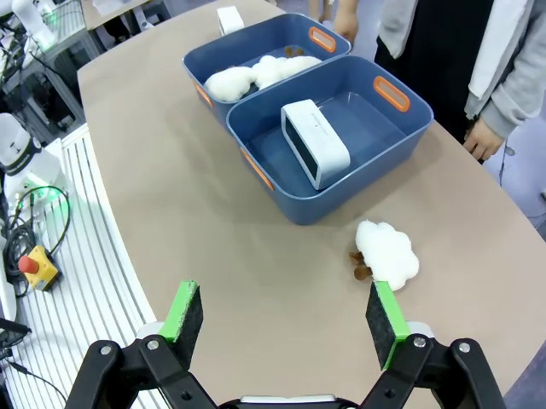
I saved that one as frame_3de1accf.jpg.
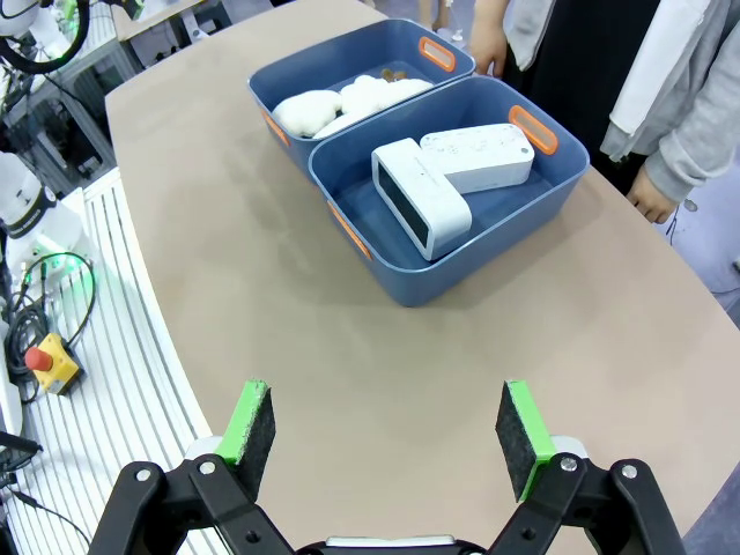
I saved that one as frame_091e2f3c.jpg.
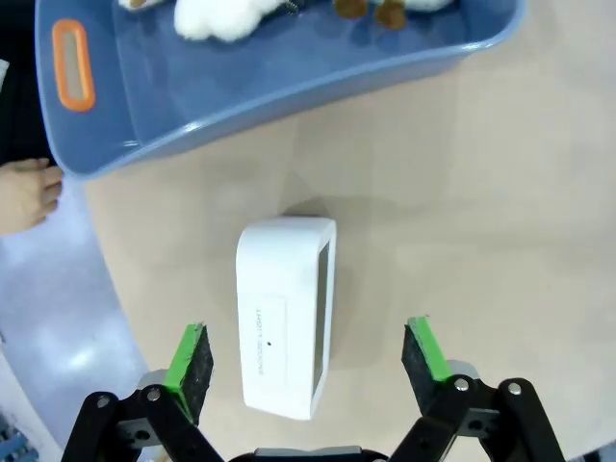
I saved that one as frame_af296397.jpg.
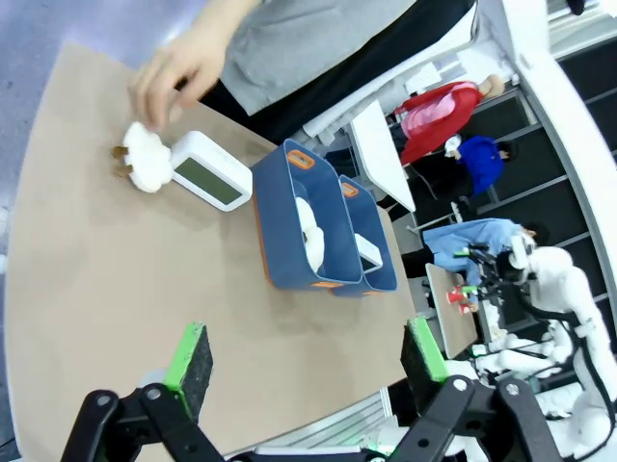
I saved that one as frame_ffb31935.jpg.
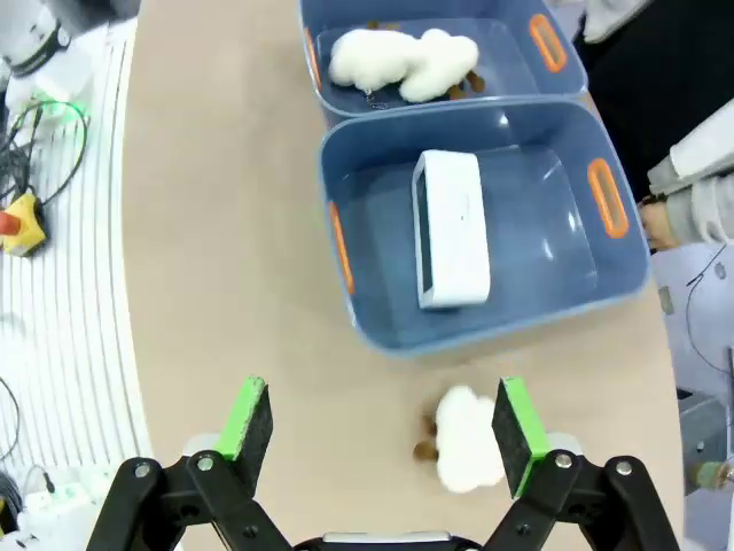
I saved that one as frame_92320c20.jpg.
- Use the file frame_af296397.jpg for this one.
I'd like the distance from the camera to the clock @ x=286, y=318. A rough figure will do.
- Estimated at 19 cm.
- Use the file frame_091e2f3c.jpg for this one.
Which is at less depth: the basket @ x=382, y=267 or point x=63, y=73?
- The basket @ x=382, y=267 is closer.
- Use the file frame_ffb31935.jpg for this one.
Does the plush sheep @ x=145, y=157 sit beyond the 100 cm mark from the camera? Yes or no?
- No.
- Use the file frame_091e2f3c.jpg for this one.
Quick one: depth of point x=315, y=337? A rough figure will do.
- 45 cm from the camera.
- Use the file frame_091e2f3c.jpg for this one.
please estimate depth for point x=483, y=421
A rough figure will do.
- That's 39 cm.
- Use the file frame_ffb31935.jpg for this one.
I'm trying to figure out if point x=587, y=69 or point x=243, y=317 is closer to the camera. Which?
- Point x=243, y=317 is nearer.
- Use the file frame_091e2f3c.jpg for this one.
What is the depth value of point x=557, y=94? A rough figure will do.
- 58 cm or so.
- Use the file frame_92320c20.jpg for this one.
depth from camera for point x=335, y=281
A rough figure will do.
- That's 40 cm.
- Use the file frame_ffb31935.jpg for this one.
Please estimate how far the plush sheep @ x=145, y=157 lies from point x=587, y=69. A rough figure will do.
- They're about 475 cm apart.
